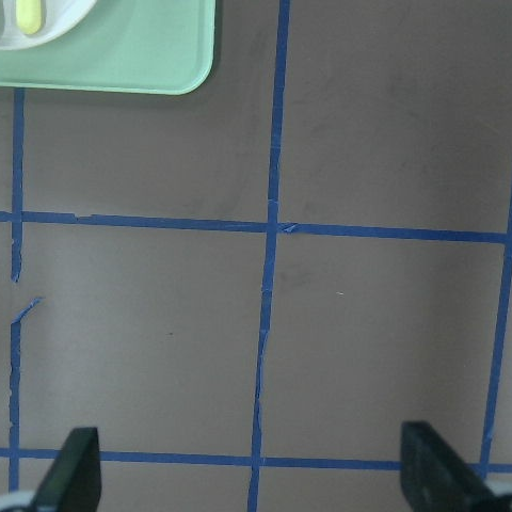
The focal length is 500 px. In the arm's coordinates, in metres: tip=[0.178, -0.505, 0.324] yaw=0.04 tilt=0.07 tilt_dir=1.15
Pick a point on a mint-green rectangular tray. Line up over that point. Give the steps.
Mint-green rectangular tray: at (133, 45)
Going straight down, the gripper lands at: (215, 303)
Offset right in the picture ≈ -0.069 m
Offset up in the picture ≈ 0.243 m
Picture right, in the arm's axes = (cos(yaw), sin(yaw)) = (cos(0.04), sin(0.04)) = (0.999, 0.040)
Picture up, in the arm's axes = (-sin(yaw), cos(yaw)) = (-0.040, 0.999)
Move = offset right * picture right + offset up * picture up = -0.069 * (0.999, 0.040) + 0.243 * (-0.040, 0.999) = (-0.079, 0.240) m
Goal = tip + move = (0.178, -0.505) + (-0.079, 0.240) = (0.099, -0.265) m
Length of the move = sqrt((-0.079)^2 + 0.240^2) = 0.253 m
Already lined up (within 0.02 m)? 0.253 >= 0.02, so no
